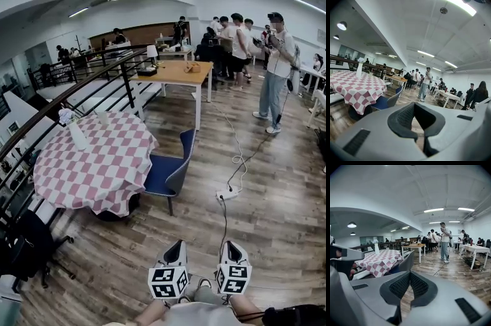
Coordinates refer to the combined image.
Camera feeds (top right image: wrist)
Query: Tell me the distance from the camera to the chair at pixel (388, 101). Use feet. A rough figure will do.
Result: 2 feet
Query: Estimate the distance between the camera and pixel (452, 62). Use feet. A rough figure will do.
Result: 12 feet
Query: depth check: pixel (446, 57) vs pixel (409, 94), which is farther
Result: pixel (446, 57)
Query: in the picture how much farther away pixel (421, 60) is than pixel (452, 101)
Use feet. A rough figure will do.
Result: 8 feet
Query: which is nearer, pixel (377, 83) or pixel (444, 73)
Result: pixel (377, 83)
